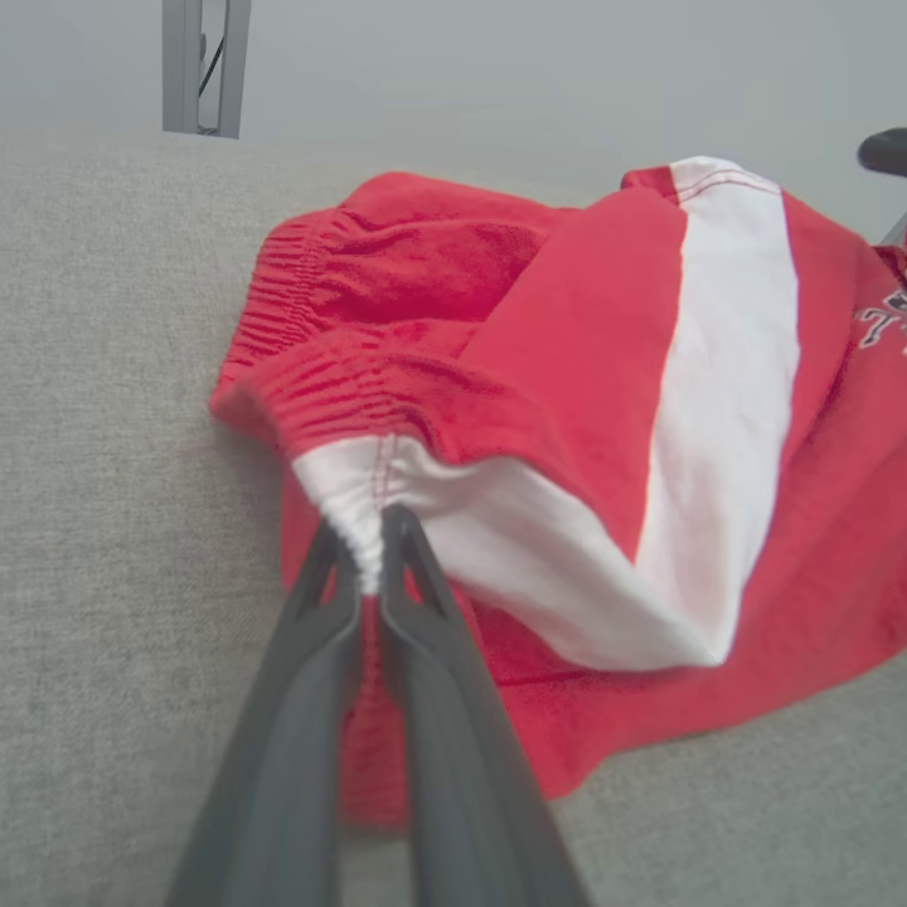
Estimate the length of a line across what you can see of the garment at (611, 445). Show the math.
True size ≈ 16.2 cm
Opposite edges: (502, 196), (734, 723)
Size in the image = √((734 − 502)² + (723 − 196)²) = 576 px
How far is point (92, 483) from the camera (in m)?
0.144
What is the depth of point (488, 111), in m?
0.641
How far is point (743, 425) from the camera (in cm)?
14.9
